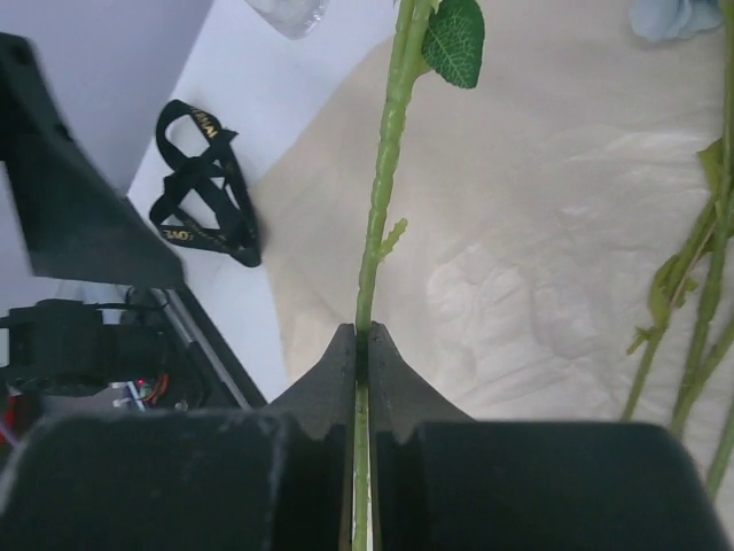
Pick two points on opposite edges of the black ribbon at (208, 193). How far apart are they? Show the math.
True size ~ 15.4 cm
Opposite edges: (204, 249), (214, 117)
Apparent size = sqrt((214 - 204)**2 + (249 - 117)**2) = 132 px
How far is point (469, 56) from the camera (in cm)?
11.4
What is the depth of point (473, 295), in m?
0.300
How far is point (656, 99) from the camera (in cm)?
25.1
